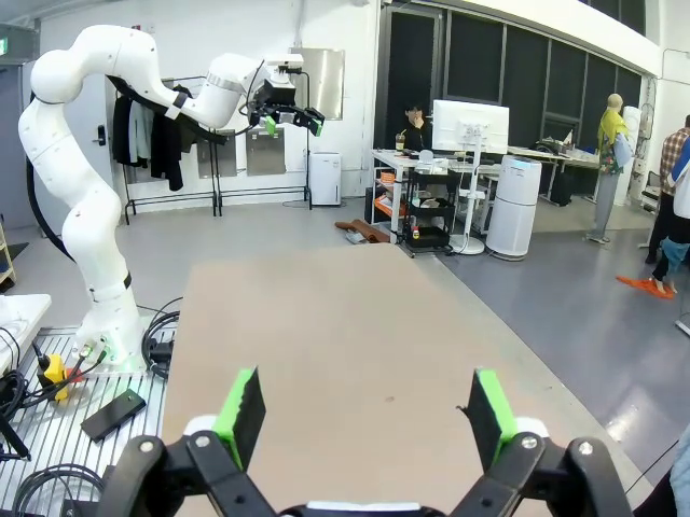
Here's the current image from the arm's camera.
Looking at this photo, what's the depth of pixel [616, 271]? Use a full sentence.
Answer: The camera is separated from pixel [616, 271] by 3004 millimeters.
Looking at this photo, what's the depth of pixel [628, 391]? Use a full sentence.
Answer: The camera is separated from pixel [628, 391] by 1666 millimeters.
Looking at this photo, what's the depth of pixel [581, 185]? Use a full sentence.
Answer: The camera is separated from pixel [581, 185] by 5072 millimeters.
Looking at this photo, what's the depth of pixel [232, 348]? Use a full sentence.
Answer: The camera is separated from pixel [232, 348] by 677 millimeters.
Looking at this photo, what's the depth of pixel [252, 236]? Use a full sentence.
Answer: The camera is separated from pixel [252, 236] by 3405 millimeters.
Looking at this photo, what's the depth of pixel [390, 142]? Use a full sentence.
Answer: The camera is separated from pixel [390, 142] by 4417 millimeters.
